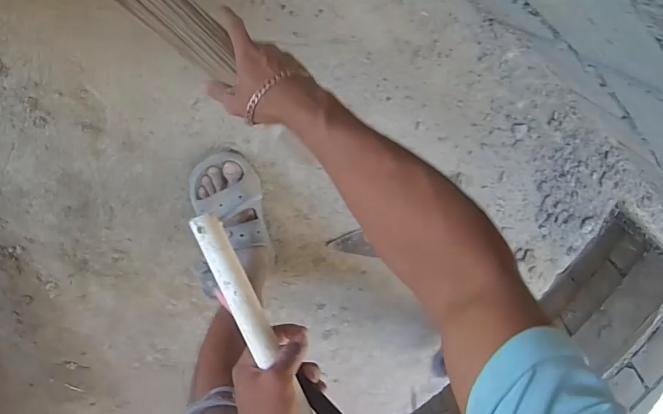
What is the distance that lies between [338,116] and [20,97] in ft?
1.656

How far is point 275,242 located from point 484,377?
587 mm

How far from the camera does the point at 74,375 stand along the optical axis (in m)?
0.893

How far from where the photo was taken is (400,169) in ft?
1.117

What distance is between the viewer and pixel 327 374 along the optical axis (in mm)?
1045

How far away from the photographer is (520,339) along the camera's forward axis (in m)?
0.236

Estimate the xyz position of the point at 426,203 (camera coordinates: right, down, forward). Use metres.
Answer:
(0.070, -0.002, 0.323)

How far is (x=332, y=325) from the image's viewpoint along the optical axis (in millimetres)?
965

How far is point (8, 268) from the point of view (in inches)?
27.36

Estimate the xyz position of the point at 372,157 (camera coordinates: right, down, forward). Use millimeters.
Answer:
(33, -39, 354)

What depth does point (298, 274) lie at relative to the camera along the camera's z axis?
850 mm

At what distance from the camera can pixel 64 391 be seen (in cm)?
92.2

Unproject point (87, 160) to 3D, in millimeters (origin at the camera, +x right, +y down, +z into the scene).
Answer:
(-382, -72, 627)

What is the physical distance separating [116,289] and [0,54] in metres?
0.490

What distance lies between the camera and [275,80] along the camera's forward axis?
408 mm
